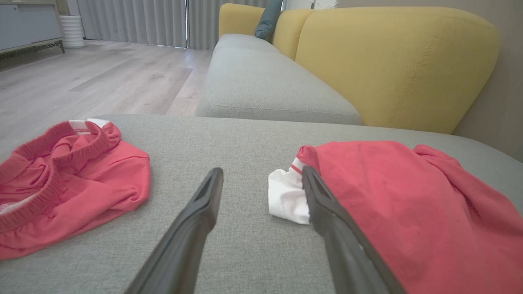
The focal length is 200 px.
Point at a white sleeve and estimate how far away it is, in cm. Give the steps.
Location: (287, 200)
Edges: (286, 171), (289, 220)
Span in the image = sqrt((289 - 286)^2 + (220 - 171)^2) = 49 px
True span: about 5.9 cm
Distance from the camera = focal length * true span / span in the image = 200 * 5.9 / 49 = 24.1 cm
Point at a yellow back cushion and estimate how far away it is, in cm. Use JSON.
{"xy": [405, 58], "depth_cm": 57.5}
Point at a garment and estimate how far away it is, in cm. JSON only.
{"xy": [75, 174], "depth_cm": 22.0}
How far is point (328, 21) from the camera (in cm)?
106.4
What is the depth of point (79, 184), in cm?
20.8
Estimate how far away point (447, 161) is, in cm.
25.2
